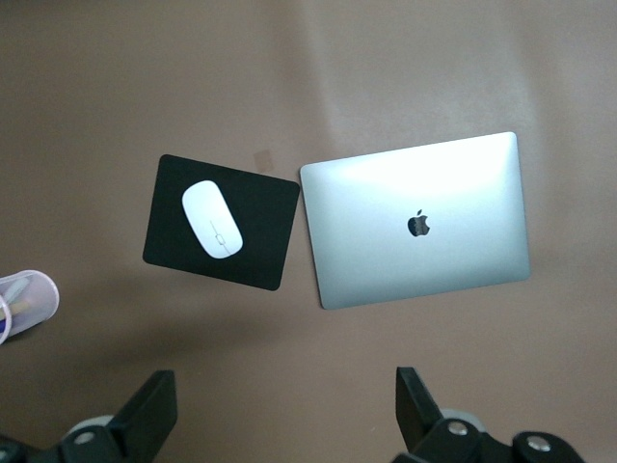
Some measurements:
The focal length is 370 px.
- the laptop end-to-end length: 30.1 centimetres
- the laptop depth from viewpoint: 52.6 centimetres
- estimated width of the laptop: 20.8 centimetres
